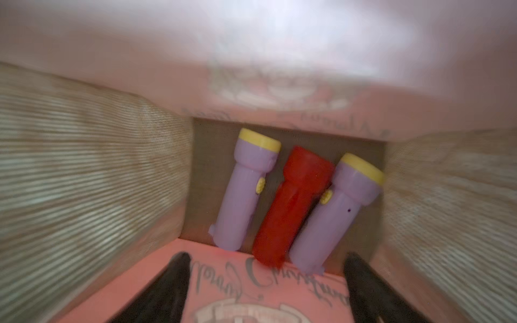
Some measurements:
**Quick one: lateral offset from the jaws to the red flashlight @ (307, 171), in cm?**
4.2 cm right, roughly.

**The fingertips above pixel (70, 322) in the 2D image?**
Yes.

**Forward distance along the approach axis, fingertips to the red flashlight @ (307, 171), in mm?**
87 mm along the approach axis.

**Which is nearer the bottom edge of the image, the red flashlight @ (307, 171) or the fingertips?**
The fingertips are nearer the bottom of the image than the red flashlight @ (307, 171).

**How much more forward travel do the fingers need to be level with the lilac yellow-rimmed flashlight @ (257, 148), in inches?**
The lilac yellow-rimmed flashlight @ (257, 148) is 4.0 in ahead.

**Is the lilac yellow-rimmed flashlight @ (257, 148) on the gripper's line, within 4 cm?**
yes

